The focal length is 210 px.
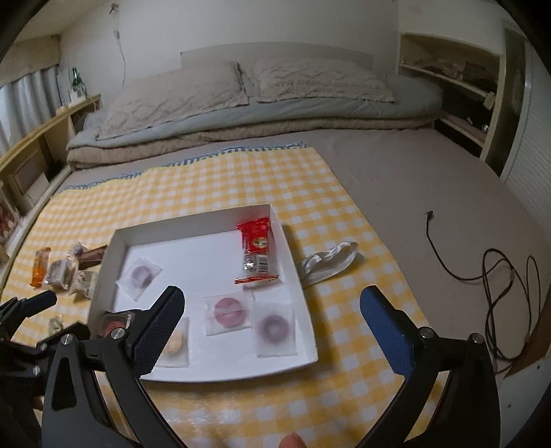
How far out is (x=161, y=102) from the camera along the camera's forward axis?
0.694 m

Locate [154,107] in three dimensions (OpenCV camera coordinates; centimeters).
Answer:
(-48.3, -50.2, 68.6)

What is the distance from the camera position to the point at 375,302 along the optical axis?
3.45 inches

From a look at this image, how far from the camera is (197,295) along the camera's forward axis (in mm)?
295

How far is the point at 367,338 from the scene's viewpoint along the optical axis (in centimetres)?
23.6

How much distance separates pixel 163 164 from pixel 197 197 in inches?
12.45

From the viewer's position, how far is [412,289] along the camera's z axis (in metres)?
0.288

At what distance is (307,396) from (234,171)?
498 millimetres

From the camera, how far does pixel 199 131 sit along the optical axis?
2.338ft

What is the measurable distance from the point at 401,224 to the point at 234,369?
41.4 cm

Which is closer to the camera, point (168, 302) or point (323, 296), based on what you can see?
point (168, 302)

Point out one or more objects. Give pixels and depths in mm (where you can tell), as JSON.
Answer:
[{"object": "bed", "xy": [413, 179], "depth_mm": 519}, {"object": "black cord", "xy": [484, 275]}, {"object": "crumpled white wrapper", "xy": [326, 262], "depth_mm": 312}]

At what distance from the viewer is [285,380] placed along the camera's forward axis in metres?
0.208

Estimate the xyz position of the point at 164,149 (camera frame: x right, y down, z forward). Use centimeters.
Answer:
(-40.7, -30.0, 70.6)

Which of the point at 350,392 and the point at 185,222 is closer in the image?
the point at 350,392

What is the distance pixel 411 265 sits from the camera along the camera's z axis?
0.323 m

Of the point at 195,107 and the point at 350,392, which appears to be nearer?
the point at 350,392

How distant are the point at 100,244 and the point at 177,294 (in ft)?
1.443
